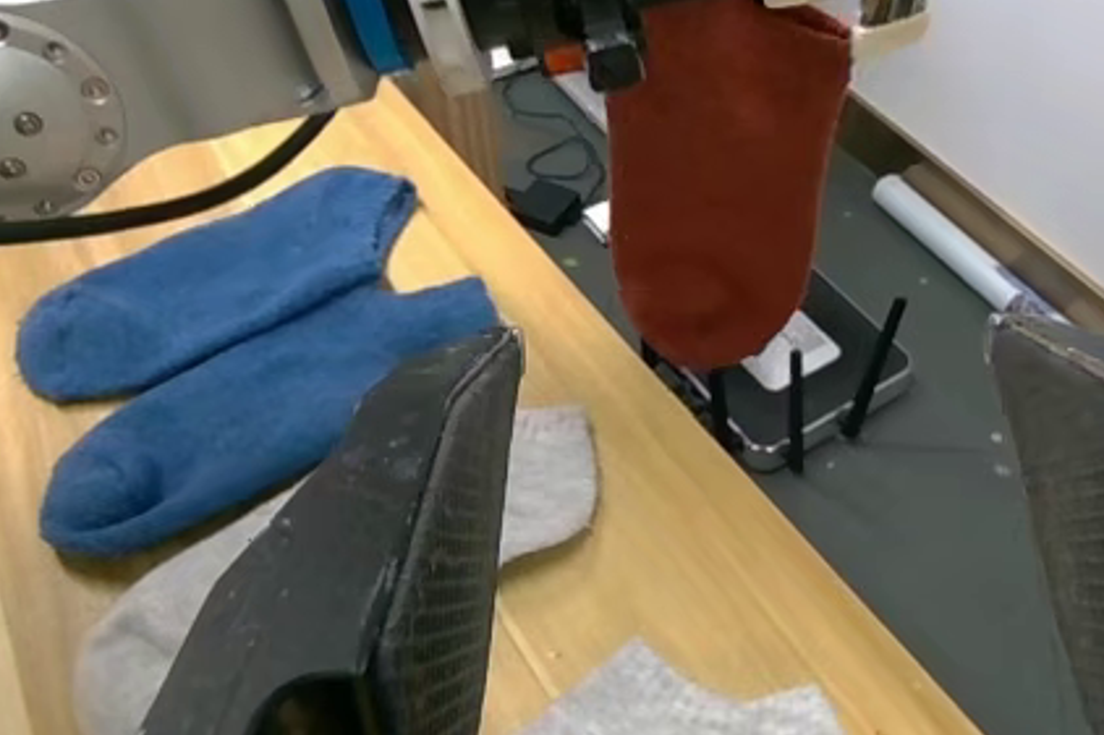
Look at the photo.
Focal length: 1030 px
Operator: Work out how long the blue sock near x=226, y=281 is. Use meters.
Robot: It's about 0.200 m long.
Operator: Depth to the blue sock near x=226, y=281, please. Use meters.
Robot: The depth is 0.502 m.
